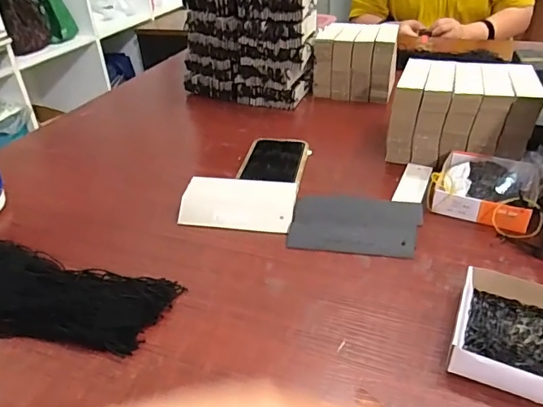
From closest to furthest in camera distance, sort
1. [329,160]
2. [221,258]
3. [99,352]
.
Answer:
[99,352]
[221,258]
[329,160]

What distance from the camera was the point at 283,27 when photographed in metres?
0.709

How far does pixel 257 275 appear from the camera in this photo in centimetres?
43.9

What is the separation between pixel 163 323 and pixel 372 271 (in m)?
0.197

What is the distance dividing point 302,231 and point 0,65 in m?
1.419

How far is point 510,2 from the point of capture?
1274mm

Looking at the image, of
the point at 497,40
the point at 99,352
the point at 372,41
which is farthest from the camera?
the point at 497,40

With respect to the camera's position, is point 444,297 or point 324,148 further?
point 324,148

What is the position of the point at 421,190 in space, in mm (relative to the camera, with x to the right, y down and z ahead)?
(181, -15, 549)

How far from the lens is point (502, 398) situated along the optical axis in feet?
1.067

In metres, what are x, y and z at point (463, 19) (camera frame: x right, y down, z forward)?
(0.560, -0.535, 1.316)

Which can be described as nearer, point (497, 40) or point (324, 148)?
point (324, 148)

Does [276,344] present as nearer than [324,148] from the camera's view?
Yes

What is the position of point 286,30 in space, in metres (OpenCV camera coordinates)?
(0.025, -0.271, 0.709)

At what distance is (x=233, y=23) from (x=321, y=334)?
560 mm

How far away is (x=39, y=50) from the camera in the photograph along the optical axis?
170.2 centimetres

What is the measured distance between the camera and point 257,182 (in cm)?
52.7

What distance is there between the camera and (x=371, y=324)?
1.256ft

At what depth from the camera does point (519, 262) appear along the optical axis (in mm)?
441

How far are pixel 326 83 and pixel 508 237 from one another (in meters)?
0.447

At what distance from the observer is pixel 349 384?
0.334 m

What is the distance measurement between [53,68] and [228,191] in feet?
5.937

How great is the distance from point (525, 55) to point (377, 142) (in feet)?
1.128
